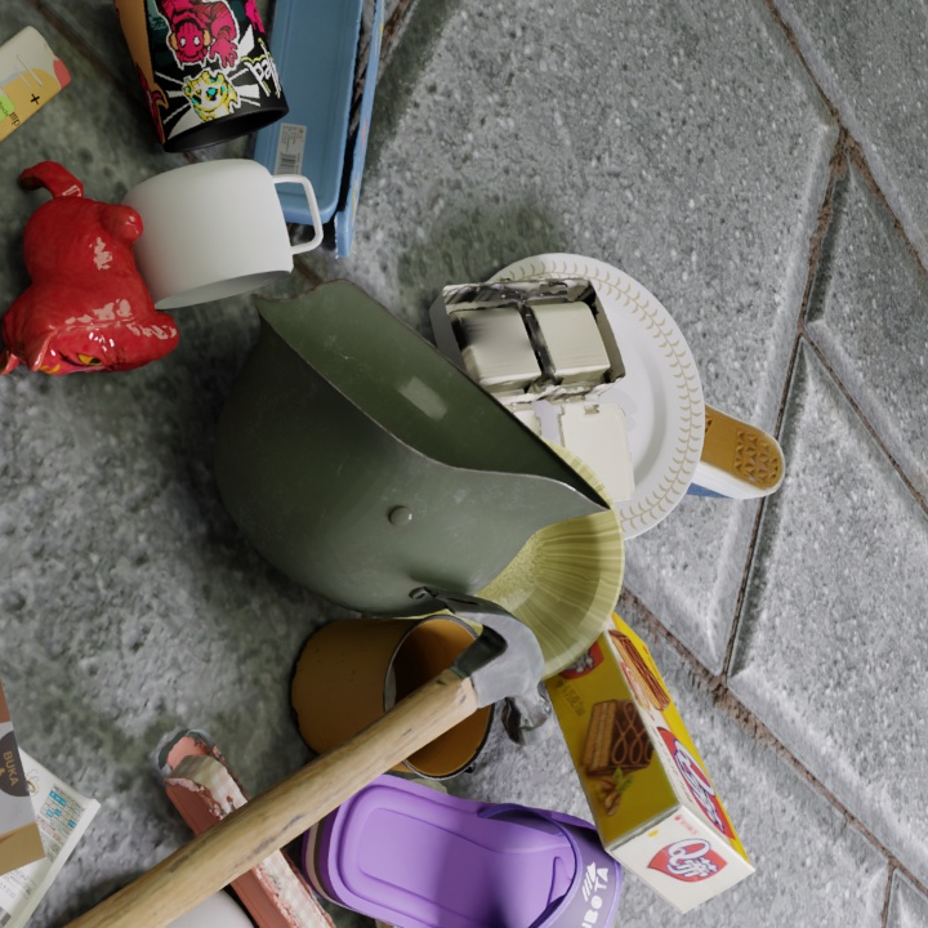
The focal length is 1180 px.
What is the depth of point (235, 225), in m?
0.67
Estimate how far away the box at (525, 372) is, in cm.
91.1
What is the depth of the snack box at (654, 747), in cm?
86.8
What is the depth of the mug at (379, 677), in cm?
76.9
